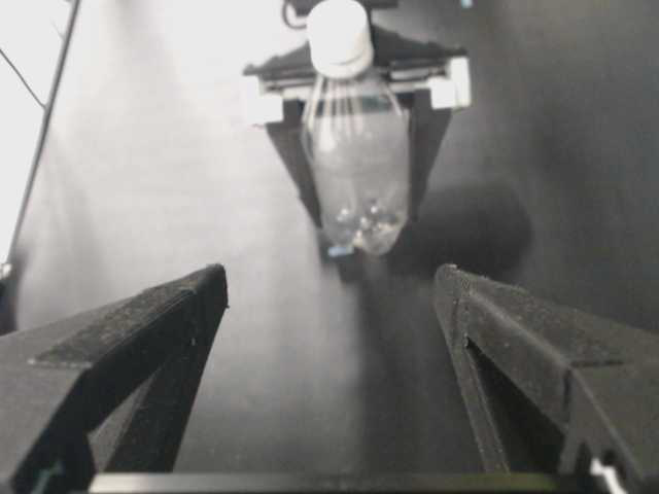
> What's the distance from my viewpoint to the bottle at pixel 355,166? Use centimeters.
40.9 centimeters from the camera.
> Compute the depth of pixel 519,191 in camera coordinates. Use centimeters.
Maybe 49.8 centimeters.
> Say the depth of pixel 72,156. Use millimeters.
It's 605 millimeters away.
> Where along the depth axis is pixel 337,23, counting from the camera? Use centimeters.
Maybe 33.5 centimeters.
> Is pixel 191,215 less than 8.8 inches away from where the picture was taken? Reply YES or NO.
NO
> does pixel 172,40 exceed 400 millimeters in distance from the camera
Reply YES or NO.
YES
